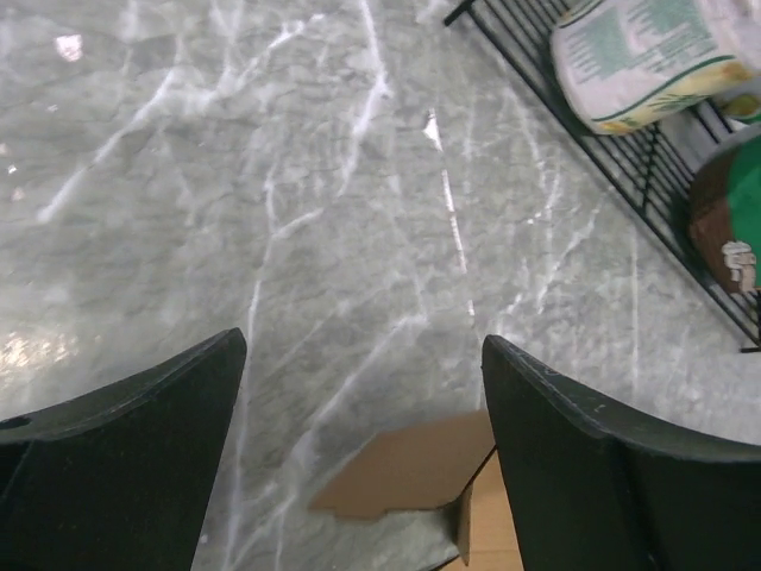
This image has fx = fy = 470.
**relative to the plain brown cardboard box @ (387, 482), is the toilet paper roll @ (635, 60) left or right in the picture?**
right

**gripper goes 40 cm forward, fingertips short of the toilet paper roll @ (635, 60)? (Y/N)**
N

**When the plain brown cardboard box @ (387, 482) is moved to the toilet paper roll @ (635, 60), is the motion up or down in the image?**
up

